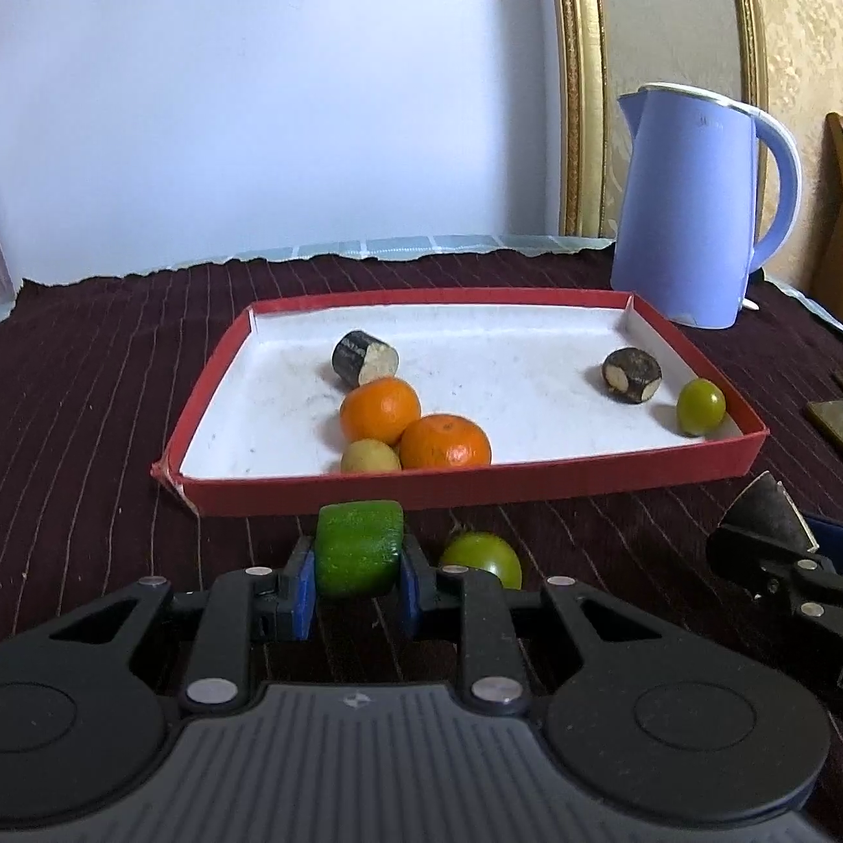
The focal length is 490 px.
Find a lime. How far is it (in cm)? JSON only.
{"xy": [359, 548], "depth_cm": 13.4}
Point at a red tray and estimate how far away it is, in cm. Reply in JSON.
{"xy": [491, 490], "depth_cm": 21.4}
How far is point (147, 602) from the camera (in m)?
0.085
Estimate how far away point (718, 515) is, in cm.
20.0
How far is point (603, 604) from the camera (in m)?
0.085
